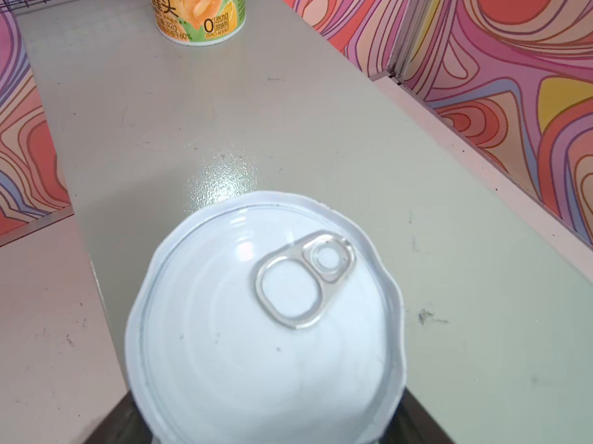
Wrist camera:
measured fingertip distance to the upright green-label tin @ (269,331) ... 1 inch.
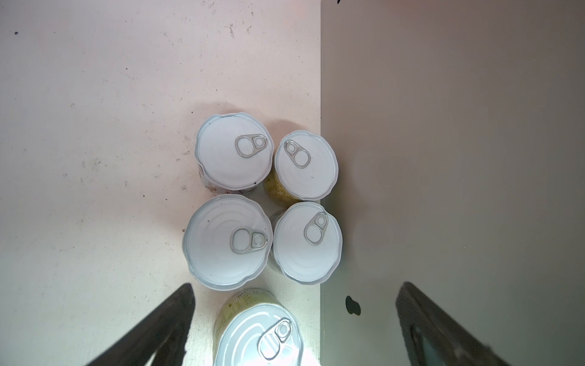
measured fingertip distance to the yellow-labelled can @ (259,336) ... 4 inches.
